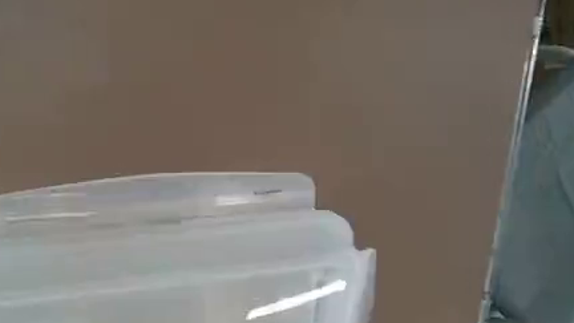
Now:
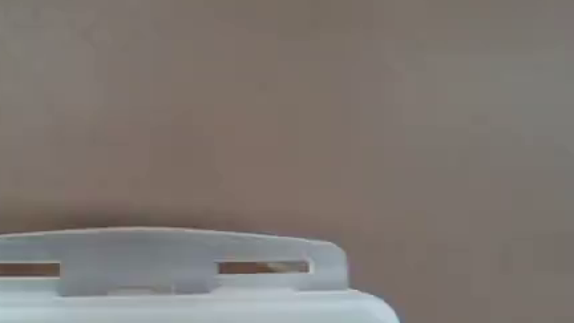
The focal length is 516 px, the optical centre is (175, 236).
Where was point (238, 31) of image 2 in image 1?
[202, 12]
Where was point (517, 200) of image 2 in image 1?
[429, 131]
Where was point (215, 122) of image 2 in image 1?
[190, 85]
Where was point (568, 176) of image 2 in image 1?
[467, 110]
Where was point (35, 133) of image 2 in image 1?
[54, 101]
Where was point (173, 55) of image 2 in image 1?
[154, 34]
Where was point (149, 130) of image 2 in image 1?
[140, 94]
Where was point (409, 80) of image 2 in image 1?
[337, 42]
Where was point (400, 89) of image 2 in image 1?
[331, 50]
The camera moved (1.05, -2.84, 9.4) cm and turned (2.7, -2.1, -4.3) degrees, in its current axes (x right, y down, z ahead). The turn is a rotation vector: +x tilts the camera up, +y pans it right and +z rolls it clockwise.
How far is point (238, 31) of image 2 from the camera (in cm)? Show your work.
Match in image 1: (202, 12)
Lens distortion: small
Without the rotation = (202, 12) rotated by (-2.7, 2.1, 4.3) degrees = (236, 43)
Disparity in y = 43 - 31 = 12 px
Pixels from centre = 43 - 236 = -193 px
Depth = (focal length * move down - pixels from centre * move ahead) / disparity = (516 * (-2.84) - (-193) * 9.4) / 12 = (-1465.44 - (-1814.2)) / 12 = 348.76 / 12 = 29.1 cm
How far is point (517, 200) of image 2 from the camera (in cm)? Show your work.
Match in image 1: (429, 131)
Lens distortion: small
Without the rotation = (429, 131) rotated by (-2.7, 2.1, 4.3) degrees = (457, 175)
Disparity in x = 457 - 517 = -60 px
Pixels from centre = 457 - 175 = 282 px
Depth = (focal length * move right - pixels from centre * move ahead) / disparity = (516 * 1.05 - 282 * 9.4) / (-60) = (541.8 - 2650.8) / (-60) = -2109 / (-60) = 35.1 cm
